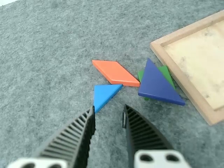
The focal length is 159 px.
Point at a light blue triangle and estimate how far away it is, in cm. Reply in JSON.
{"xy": [104, 94], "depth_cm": 17.9}
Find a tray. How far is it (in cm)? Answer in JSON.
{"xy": [185, 32], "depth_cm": 19.9}
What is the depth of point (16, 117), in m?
0.179
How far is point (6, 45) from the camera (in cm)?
23.7
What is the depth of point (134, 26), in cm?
22.6
